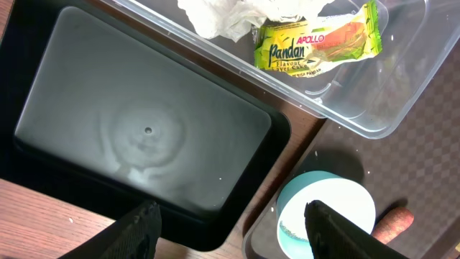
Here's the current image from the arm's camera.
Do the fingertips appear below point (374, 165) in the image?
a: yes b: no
a
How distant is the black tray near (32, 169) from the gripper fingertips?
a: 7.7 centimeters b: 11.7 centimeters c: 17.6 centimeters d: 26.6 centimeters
d
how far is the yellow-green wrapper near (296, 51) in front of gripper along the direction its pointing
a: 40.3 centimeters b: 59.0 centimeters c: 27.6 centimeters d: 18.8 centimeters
d
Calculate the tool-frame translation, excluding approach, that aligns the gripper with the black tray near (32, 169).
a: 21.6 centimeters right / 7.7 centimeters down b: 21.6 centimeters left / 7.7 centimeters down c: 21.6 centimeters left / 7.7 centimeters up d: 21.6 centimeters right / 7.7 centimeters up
b
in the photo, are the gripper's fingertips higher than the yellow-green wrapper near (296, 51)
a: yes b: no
b
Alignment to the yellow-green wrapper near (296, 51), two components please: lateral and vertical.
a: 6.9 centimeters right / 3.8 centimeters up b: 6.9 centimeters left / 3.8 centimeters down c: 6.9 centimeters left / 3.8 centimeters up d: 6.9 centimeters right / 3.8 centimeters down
a
